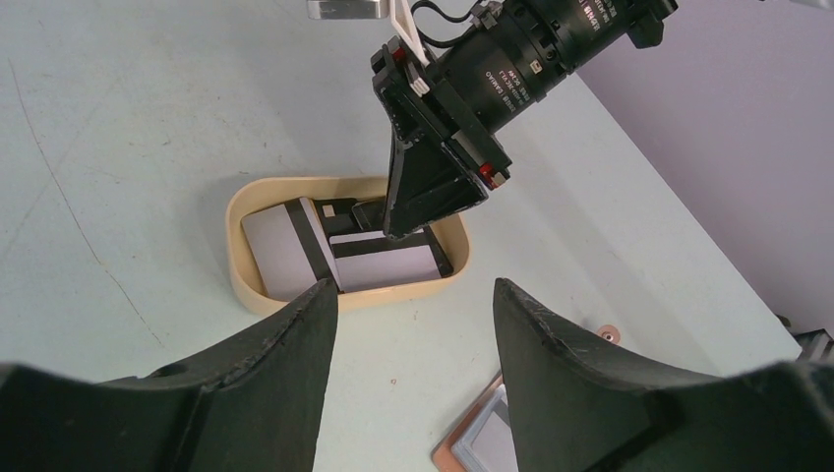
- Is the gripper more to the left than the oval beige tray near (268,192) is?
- no
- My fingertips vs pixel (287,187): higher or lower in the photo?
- lower
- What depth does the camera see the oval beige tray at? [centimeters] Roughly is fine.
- 32 cm
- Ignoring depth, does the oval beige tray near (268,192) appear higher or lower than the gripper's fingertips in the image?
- higher
